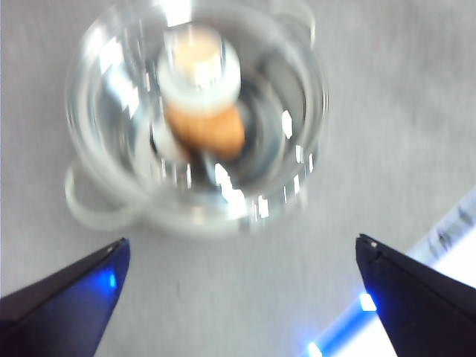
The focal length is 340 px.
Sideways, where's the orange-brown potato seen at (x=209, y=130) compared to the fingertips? Left 37 millimetres
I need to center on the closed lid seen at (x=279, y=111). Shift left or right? Right
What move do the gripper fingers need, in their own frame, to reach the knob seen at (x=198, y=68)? Left 35 millimetres, up 59 millimetres, forward 169 millimetres
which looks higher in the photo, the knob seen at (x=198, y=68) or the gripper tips The knob seen at (x=198, y=68)
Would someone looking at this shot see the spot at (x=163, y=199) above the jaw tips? Yes
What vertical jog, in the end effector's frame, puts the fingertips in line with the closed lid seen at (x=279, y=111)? Up 3 millimetres
